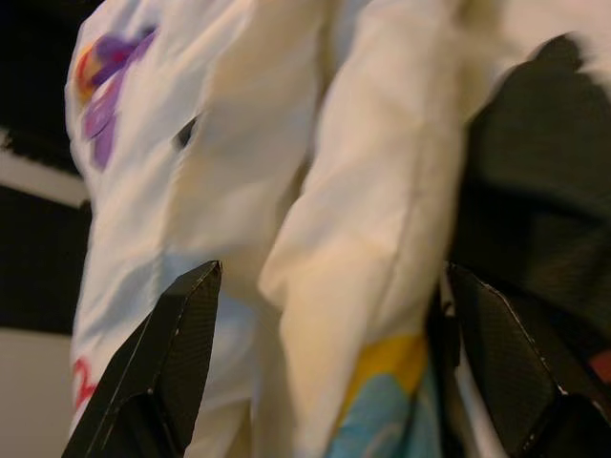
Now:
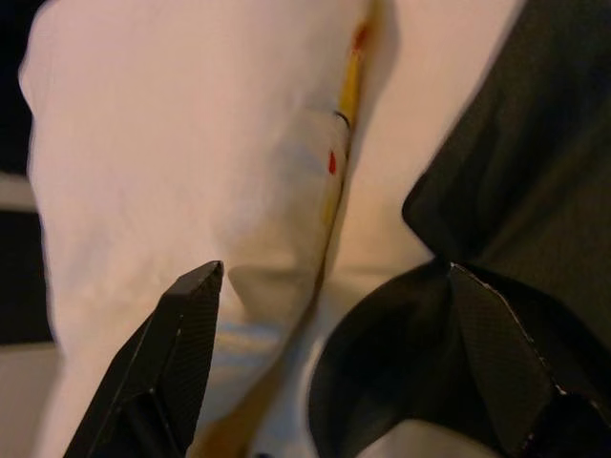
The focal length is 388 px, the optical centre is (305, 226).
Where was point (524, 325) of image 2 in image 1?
on the gripper
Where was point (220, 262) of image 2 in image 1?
on the gripper
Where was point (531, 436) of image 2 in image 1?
on the gripper
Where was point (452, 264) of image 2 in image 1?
on the gripper
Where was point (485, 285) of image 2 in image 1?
on the gripper
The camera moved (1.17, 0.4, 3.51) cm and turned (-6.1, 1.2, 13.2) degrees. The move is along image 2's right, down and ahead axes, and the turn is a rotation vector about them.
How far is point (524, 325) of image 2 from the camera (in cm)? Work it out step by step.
In image 1: it moves with the camera, so can't triangulate
Estimated depth: about 7.7 cm
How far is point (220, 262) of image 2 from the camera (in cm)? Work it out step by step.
In image 1: it moves with the camera, so can't triangulate
Estimated depth: about 10.4 cm
